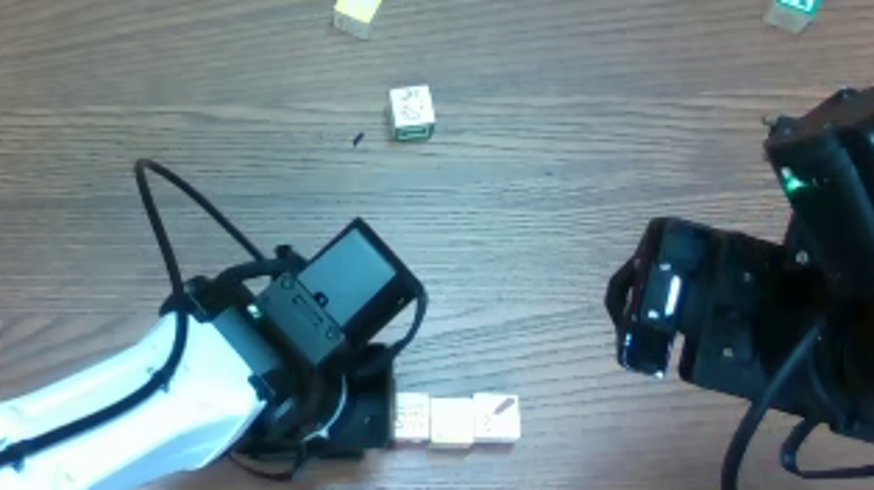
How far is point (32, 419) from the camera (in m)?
0.497
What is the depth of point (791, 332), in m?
0.498
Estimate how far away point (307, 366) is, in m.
0.631
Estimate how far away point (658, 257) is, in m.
0.539
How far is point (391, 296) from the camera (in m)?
0.698
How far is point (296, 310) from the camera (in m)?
0.681
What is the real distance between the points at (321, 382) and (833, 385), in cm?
31.2
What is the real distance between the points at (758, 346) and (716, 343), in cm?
1.7
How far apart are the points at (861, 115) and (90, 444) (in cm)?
30.8
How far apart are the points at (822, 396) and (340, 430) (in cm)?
34.0
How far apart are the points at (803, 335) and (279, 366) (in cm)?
24.0
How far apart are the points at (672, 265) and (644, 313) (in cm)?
2.4
